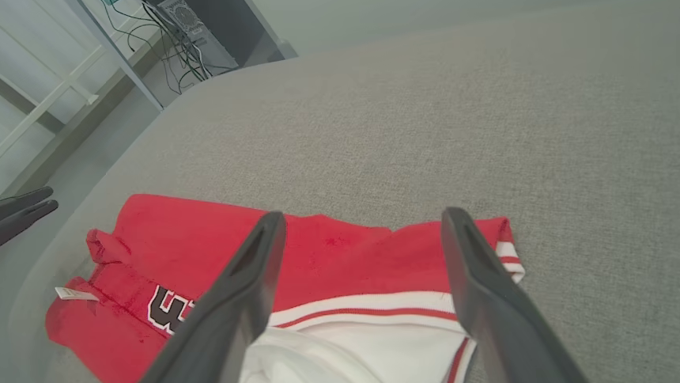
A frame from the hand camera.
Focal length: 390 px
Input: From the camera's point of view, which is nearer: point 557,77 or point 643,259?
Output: Point 643,259.
